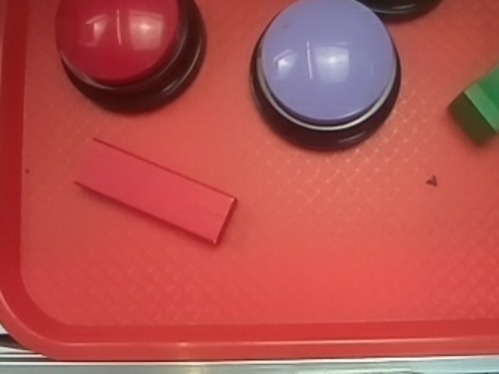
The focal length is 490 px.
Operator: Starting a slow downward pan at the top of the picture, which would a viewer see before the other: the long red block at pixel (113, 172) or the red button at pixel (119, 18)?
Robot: the red button
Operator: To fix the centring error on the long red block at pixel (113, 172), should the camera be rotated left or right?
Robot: left
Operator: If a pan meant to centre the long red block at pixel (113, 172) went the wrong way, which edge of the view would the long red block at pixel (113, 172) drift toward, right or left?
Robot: left
